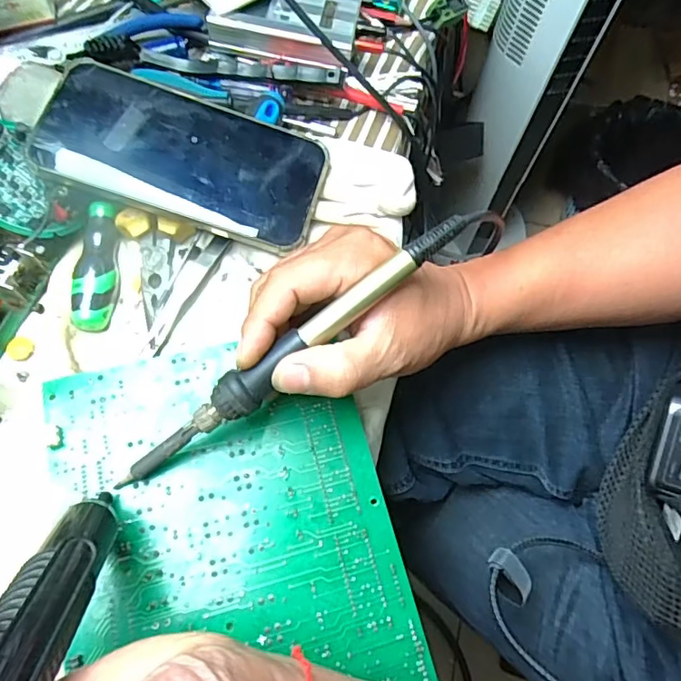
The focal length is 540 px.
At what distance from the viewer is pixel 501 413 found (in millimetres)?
379

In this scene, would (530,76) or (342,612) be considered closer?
(342,612)

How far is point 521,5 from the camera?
684mm

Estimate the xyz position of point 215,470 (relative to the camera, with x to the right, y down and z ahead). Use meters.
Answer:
(-0.064, 0.067, 0.276)

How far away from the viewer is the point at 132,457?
0.27 m

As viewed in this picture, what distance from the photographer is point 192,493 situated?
10.65 inches

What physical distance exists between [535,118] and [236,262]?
0.61 meters

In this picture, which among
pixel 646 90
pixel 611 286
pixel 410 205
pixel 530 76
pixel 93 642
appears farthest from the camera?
pixel 646 90

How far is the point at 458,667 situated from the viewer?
0.81 m

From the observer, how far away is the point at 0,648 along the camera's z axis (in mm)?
153

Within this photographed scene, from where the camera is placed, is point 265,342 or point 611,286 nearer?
point 265,342

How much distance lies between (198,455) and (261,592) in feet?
0.24

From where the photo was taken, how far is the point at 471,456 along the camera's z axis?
1.304ft

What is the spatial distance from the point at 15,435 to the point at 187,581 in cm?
12.9

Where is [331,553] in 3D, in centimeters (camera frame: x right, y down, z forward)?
(-0.4, 10.6, 26.7)

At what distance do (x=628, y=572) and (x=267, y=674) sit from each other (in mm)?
245

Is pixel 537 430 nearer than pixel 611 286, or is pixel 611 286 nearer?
pixel 611 286

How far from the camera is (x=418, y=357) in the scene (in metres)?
0.27

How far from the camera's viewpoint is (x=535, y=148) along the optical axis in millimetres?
812

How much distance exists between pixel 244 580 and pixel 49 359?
0.555 feet

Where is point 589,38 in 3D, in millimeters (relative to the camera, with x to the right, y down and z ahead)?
(300, -364, 646)

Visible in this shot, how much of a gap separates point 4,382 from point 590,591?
39.0 cm

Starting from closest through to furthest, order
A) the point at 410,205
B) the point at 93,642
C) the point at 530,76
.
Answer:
the point at 93,642, the point at 410,205, the point at 530,76
